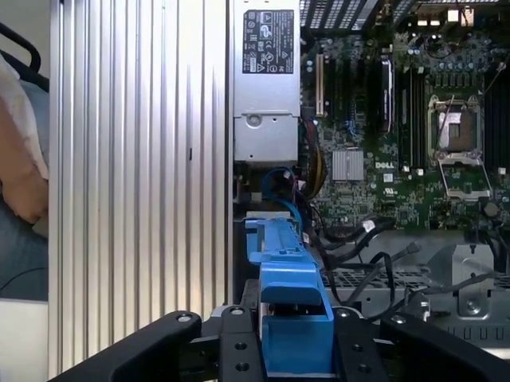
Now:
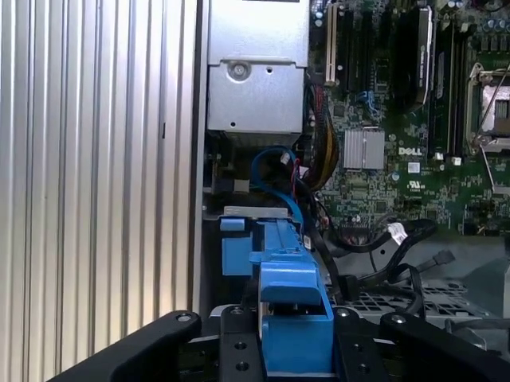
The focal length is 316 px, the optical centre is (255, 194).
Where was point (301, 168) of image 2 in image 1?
[300, 181]
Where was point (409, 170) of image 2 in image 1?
[385, 180]
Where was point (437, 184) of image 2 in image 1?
[406, 190]
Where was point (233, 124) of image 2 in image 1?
[251, 156]
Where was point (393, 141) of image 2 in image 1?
[370, 157]
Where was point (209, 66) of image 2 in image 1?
[234, 118]
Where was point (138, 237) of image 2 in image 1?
[172, 239]
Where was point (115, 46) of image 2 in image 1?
[152, 90]
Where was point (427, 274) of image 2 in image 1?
[403, 262]
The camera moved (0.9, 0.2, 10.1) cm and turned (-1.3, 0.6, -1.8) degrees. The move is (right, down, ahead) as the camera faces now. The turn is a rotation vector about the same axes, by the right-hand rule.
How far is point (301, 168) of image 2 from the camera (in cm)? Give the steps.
Match in image 1: (300, 181)
Lens distortion: small
Corrected for the turn = (300, 181) rotated by (1.3, -0.6, 1.8) degrees = (297, 175)
Disparity in y = 175 - 168 = 7 px, too small to triangulate
Depth ≈ 31.1 cm
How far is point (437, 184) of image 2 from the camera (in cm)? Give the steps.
Match in image 1: (406, 190)
Lens distortion: small
Corrected for the turn = (406, 190) rotated by (1.3, -0.6, 1.8) degrees = (402, 188)
Disparity in x = 402 - 437 = -35 px
Pixels from centre = 402 - 255 = 147 px
Depth = (focal length * move right - pixels from centre * move ahead) / disparity = (316 * 0.9 - 147 * 10.1) / (-35) = (284.4 - 1484.7) / (-35) = -1200.3 / (-35) = 34.3 cm
